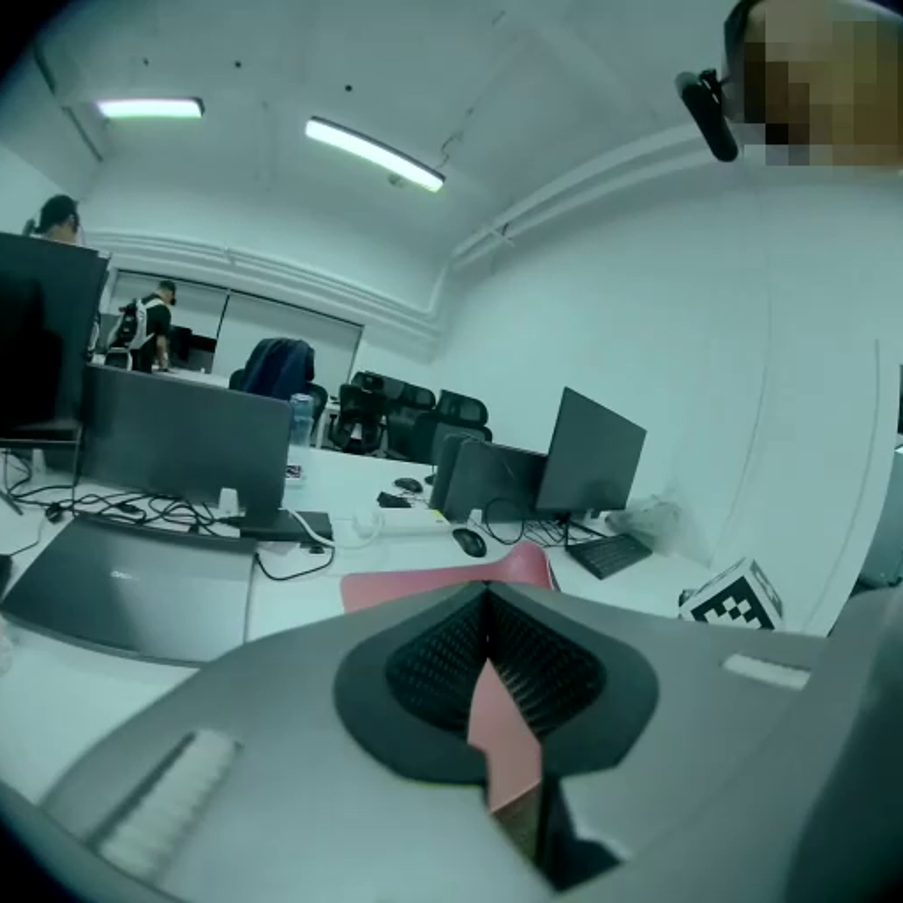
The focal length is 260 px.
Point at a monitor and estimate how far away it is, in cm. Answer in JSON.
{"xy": [597, 447], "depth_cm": 83.1}
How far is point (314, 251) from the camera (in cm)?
221.5
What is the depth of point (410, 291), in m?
2.87
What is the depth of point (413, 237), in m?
2.69
